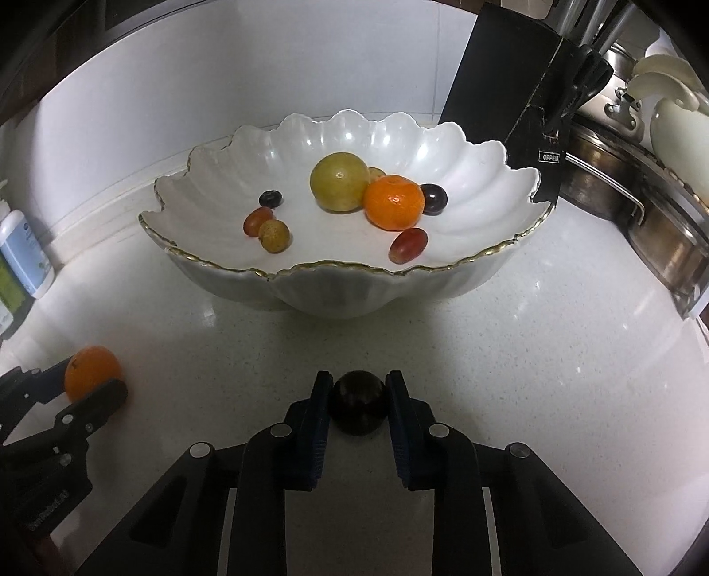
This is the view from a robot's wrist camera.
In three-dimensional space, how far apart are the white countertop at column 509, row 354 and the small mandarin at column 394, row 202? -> Straight line: 0.124 m.
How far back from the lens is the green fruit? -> I'd say 0.188 m.
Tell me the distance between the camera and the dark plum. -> Its depth is about 0.103 m.
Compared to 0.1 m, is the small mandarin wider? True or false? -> False.
